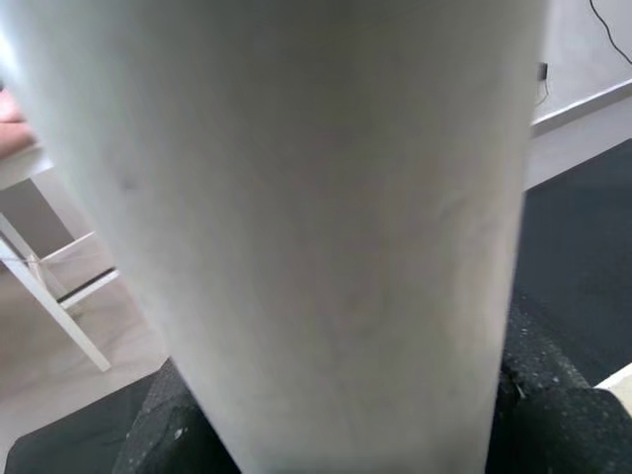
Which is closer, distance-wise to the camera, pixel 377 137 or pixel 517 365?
pixel 377 137

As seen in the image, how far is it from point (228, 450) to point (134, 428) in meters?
0.016

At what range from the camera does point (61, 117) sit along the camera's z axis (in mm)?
47

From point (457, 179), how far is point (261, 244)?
2.5 cm

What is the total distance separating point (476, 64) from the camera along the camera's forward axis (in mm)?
42

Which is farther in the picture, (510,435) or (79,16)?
(510,435)

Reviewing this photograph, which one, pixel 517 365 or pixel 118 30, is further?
pixel 517 365

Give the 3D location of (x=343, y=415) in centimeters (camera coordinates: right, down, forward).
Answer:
(0.4, 2.7, 6.1)

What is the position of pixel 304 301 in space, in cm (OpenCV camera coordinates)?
(-0.2, 0.8, 5.2)

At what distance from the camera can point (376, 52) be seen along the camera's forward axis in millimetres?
40

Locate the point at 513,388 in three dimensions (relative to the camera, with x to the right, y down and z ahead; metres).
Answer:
(0.031, 0.024, 0.063)

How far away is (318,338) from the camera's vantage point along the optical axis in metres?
0.054

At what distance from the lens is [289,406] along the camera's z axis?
6.1 centimetres

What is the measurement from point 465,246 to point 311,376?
0.028 meters

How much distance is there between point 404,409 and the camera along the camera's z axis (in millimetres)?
61

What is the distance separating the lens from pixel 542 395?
0.061 meters

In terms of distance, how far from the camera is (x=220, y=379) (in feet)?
0.203

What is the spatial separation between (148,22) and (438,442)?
2.67 inches

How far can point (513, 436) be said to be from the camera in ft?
0.197

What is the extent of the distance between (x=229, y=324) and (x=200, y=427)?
0.021m
